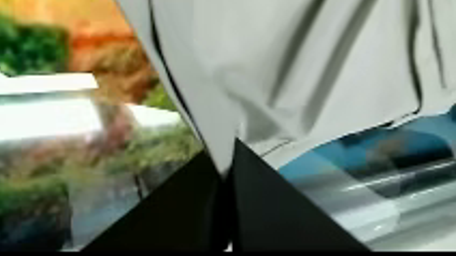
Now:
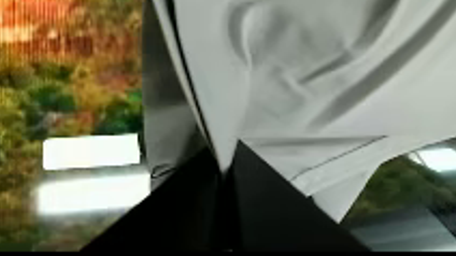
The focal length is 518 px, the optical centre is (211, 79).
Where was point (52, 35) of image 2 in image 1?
out of view
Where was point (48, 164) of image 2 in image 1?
out of view
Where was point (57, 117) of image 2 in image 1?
out of view
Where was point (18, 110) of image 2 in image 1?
out of view
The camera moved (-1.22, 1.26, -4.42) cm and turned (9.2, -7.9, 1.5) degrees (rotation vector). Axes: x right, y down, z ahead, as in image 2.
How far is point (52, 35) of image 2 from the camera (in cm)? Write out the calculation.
In image 1: out of view, so can't triangulate
Estimated depth ≈ 16.7 cm
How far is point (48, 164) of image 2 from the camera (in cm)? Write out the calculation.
In image 1: out of view, so can't triangulate
Estimated depth ≈ 18.7 cm
